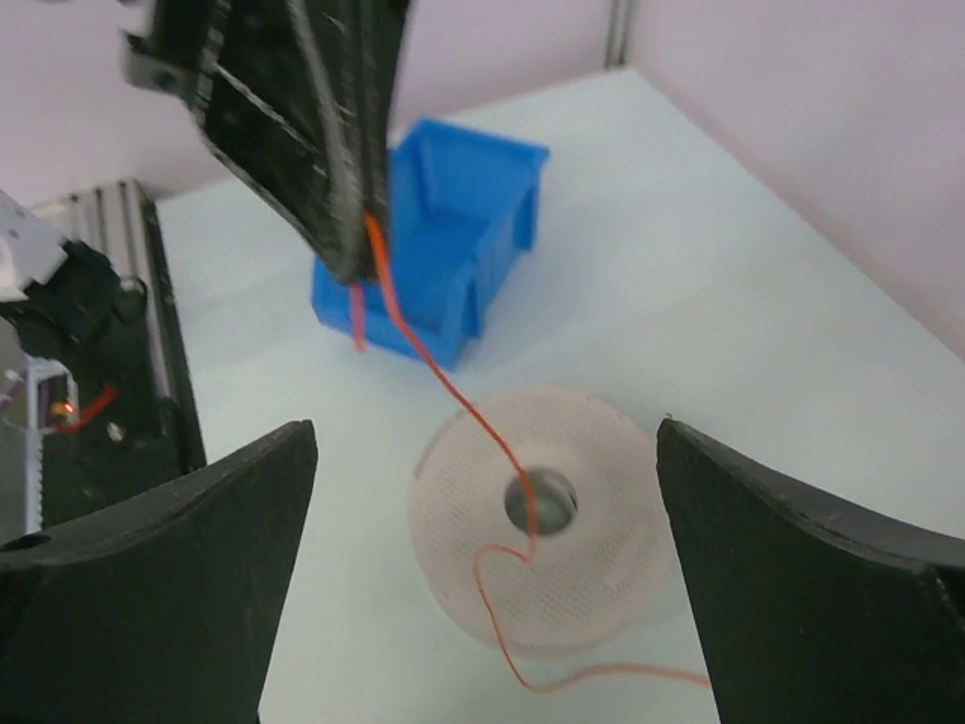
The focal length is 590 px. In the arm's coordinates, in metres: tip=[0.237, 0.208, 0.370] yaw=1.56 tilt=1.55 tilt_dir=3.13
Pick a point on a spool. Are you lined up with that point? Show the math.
Spool: pixel (605, 543)
Spot straight below the gripper: (490, 685)
Error right in the picture ~ 0.082 m
Error up in the picture ~ 0.078 m
Picture right, in the arm's axes = (cos(yaw), sin(yaw)) = (cos(1.56), sin(1.56)) = (0.011, 1.000)
Picture up, in the arm's axes = (-sin(yaw), cos(yaw)) = (-1.000, 0.011)
Move = error right * picture right + error up * picture up = 0.082 * (0.011, 1.000) + 0.078 * (-1.000, 0.011) = (-0.077, 0.083) m
New position = tip + move = (0.237, 0.208) + (-0.077, 0.083) = (0.160, 0.291) m
Distance to move = sqrt((-0.077)**2 + 0.083**2) = 0.113 m
Lined up (within 0.02 m)? 0.113 >= 0.02, so no
